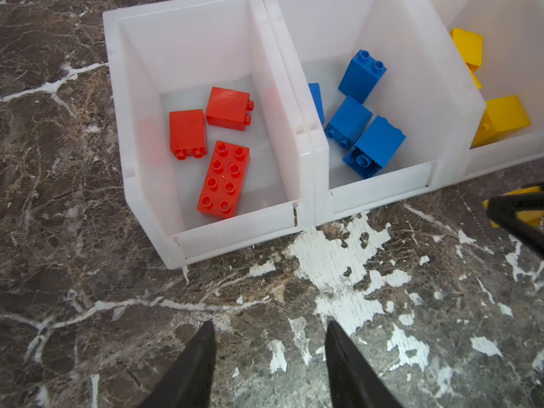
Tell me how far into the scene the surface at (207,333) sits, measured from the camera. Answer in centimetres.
8.6 cm
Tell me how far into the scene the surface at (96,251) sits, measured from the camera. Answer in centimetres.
20.4 cm
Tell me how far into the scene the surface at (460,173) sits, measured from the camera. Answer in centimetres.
19.8 cm
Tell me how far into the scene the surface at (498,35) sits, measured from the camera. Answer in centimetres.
23.0 cm
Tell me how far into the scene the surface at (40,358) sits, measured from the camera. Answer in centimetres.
18.3 cm
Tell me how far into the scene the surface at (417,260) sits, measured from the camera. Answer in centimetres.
21.8 cm
